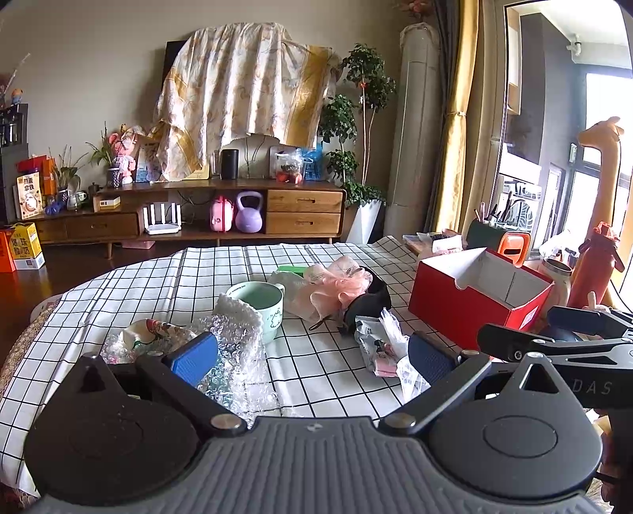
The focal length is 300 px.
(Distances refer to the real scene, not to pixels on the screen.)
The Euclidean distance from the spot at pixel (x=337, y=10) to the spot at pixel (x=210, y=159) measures 1.43 m.
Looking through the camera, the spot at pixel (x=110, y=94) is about 1.42 m away.
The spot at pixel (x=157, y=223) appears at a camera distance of 1.74 m.
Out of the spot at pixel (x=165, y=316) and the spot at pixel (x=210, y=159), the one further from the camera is the spot at pixel (x=210, y=159).
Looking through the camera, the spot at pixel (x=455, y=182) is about 1.69 m away.
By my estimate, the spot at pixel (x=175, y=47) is 1.38 m from the camera.
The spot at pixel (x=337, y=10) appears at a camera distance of 1.53 m.
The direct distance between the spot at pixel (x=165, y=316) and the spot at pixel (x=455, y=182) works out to 1.80 m.
